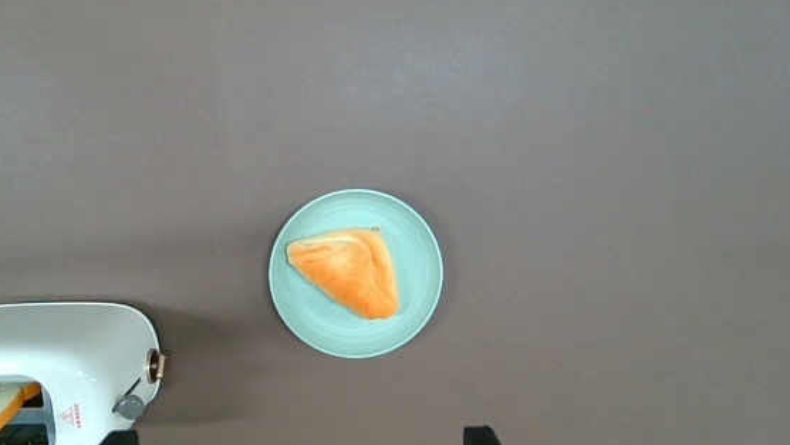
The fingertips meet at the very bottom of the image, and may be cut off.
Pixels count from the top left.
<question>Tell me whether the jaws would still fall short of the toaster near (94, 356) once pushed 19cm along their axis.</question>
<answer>yes</answer>
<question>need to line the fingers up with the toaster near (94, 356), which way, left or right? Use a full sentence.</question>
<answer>To bring the tool in line with the toaster near (94, 356), nudge it left.</answer>
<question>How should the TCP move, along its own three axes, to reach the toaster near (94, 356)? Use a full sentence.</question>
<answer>Using the gripper's own axes, the move from the fingertips to the toaster near (94, 356) is 23.0cm to the left, 10.9cm down and 35.7cm forward.</answer>
